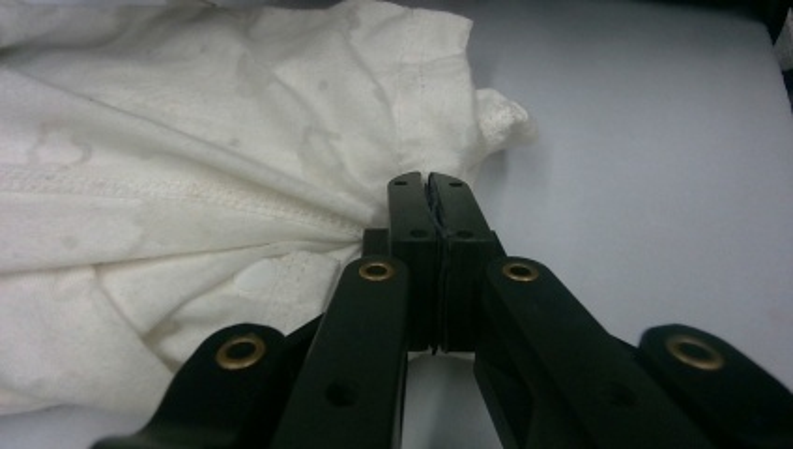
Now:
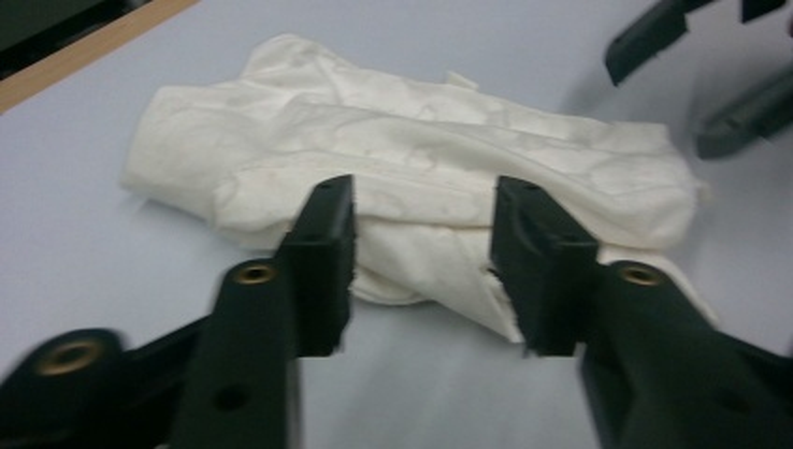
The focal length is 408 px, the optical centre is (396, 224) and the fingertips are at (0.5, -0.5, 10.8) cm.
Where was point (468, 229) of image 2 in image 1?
[130, 263]
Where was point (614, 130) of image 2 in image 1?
[405, 17]
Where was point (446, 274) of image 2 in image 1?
[78, 358]
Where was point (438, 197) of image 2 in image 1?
[61, 218]
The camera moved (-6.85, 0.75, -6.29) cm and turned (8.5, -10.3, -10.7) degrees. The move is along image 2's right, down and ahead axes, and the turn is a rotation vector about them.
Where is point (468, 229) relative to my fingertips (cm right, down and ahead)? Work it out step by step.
Match in image 1: (130, 263)
Lens distortion: small
Without the rotation = (130, 263) rotated by (-8.5, 10.3, 10.7) degrees = (213, 278)
Disparity in x = 213 - 468 = -255 px
Pixels from centre = 213 - 396 = -183 px
Depth = (focal length · move right - pixels from centre · move ahead) / disparity = (408 · (-6.85) - (-183) · (-6.29)) / (-255) = (-2794.8 - 1151.07) / (-255) = -3945.87 / (-255) = 15.5 cm
Right of the camera = (x - centre x) · depth / focal length = (468 - 396) · 15.5 / 408 = 2.7 cm
Down from the camera = (y - centre y) · depth / focal length = (229 - 224) · 15.5 / 408 = 0.2 cm
From the fingertips = (right, down, depth) - fingertips = (2.7, 0.2, 15.5) - (0.5, -0.5, 10.8) = (2.2, 0.7, 4.7) cm
Is that point where the fingertips would close? no
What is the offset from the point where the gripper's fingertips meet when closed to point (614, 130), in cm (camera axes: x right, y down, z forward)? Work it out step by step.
Match in image 1: (405, 17)
Lens distortion: small
Without the rotation = (405, 17) rotated by (-8.5, 10.3, 10.7) degrees = (508, 95)
Disparity in x = 508 - 614 = -106 px
Pixels from centre = 508 - 396 = 112 px
Depth = (focal length · move right - pixels from centre · move ahead) / disparity = (408 · (-6.85) - 112 · (-6.29)) / (-106) = (-2794.8 - (-704.48)) / (-106) = -2090.32 / (-106) = 19.7 cm
Right of the camera = (x - centre x) · depth / focal length = (614 - 396) · 19.7 / 408 = 10.5 cm
Down from the camera = (y - centre y) · depth / focal length = (130 - 224) · 19.7 / 408 = -4.5 cm
From the fingertips = (right, down, depth) - fingertips = (10.5, -4.5, 19.7) - (0.5, -0.5, 10.8) = (10.0, -4.0, 8.9) cm
Is that point where the fingertips would close? no
